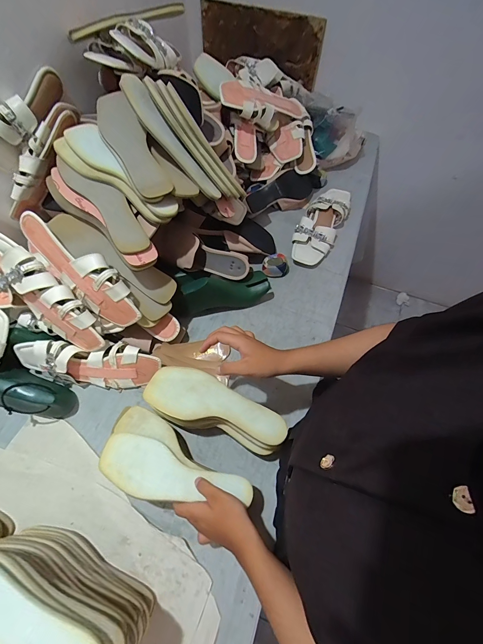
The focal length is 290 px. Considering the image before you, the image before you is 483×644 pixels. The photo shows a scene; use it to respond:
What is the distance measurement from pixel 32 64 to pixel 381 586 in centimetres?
85.6

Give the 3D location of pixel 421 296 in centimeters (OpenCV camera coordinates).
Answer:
(91.5, -12.9, 149.4)

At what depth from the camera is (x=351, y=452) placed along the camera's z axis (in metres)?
0.248

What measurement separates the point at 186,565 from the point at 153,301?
449 mm

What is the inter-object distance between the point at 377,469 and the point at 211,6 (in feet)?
3.677

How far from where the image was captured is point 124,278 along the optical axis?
546 millimetres

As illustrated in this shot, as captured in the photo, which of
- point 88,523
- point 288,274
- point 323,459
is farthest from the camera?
point 288,274

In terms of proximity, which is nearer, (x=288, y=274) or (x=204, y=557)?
(x=204, y=557)

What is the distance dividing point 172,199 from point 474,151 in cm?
98.5

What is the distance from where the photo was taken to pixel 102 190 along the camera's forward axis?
0.522 m

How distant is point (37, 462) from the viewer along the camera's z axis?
53.6 cm

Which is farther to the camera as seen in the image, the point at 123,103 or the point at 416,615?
the point at 123,103

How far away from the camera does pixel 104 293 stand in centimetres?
51.8

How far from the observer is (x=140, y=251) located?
507 millimetres

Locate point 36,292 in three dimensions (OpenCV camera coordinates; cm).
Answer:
(-35.1, -5.1, 50.4)

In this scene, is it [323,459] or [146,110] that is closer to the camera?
[323,459]

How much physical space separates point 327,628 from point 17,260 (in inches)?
23.62

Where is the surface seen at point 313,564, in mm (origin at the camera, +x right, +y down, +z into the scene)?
(57, 192, 232)

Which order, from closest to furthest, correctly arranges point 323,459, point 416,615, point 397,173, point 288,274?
point 416,615 → point 323,459 → point 288,274 → point 397,173

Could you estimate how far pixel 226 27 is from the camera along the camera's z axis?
81.4 centimetres

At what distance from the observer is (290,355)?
444 mm

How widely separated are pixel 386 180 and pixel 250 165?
58.8 cm

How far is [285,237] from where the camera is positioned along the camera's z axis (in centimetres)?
77.1
